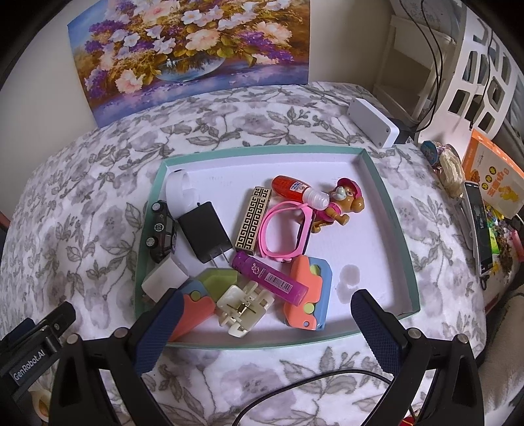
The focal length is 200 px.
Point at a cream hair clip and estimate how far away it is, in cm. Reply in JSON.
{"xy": [244, 305], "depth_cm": 15.2}
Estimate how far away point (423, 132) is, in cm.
30.2
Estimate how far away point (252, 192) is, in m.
0.23
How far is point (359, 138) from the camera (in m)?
0.31
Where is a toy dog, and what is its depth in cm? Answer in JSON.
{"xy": [344, 205], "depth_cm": 20.8}
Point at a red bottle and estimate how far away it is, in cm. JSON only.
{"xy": [295, 188], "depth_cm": 20.9}
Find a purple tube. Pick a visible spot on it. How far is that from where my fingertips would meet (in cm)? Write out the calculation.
Where the fingertips would meet: pixel (267, 286), depth ≈ 12.9 cm
Purple tube: pixel (269, 279), depth ≈ 17.8 cm
Forward = object depth − fingertip depth = 17.8 − 12.9 = 4.9 cm
Right of the fingertips ≈ 0.2 cm
Down from the fingertips ≈ 0.7 cm
Total distance = √(forward² + right² + down²) = √(4.9² + 0.2² + 0.7²) = 5.0 cm
